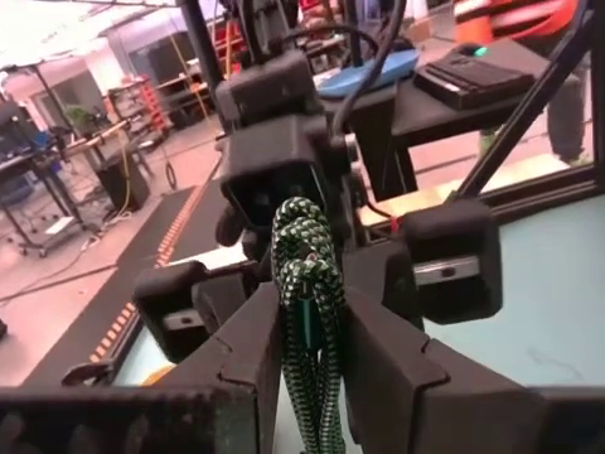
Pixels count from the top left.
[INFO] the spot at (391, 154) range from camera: 38 inches.
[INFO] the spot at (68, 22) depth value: 182 inches.
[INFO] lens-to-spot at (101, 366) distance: 22 inches.
